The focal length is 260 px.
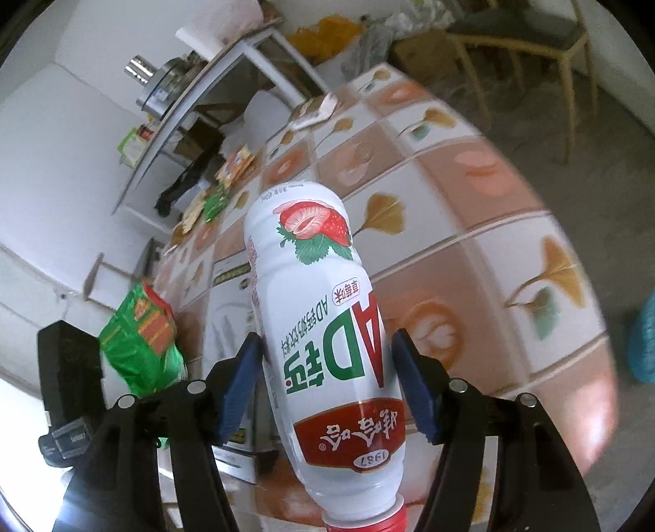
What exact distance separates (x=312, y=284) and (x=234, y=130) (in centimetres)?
148.9

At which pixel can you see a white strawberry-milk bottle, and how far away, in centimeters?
(323,315), 9.9 centimeters

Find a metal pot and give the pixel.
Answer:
(160, 88)

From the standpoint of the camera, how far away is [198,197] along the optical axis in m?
0.543

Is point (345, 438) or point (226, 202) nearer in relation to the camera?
point (345, 438)

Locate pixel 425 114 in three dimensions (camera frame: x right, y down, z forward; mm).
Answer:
(105, -164, 230)

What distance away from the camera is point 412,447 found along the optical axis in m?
0.107

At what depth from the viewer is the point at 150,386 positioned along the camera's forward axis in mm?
279

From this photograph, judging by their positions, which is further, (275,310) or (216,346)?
(216,346)

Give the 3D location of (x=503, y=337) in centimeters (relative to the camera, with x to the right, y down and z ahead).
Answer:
(9.1, 3.6, 10.7)

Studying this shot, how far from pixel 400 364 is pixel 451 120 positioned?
24.2cm

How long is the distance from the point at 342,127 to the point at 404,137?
0.388ft

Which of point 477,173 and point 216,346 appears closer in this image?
point 477,173

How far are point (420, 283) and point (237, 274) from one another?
0.709 ft

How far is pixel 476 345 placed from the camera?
0.114 m

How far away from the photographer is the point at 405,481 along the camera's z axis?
0.097 meters

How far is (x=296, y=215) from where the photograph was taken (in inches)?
4.96

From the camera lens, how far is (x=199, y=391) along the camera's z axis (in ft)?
0.229

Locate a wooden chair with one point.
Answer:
[538,38]

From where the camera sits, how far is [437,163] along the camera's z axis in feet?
0.617
